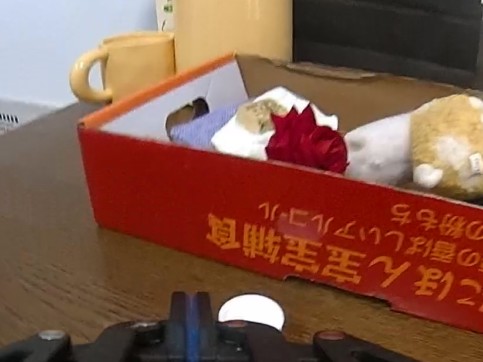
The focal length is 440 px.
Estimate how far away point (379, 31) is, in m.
0.476
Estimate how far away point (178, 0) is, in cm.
46.4
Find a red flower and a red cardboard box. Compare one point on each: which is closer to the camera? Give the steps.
Red flower: at (300, 142), depth ≈ 22.6 cm
Red cardboard box: at (459, 264), depth ≈ 17.0 cm
Comparison: 17.0 < 22.6
Closer: red cardboard box
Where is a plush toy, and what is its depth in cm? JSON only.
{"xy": [453, 148], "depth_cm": 20.7}
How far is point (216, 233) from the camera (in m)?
0.237
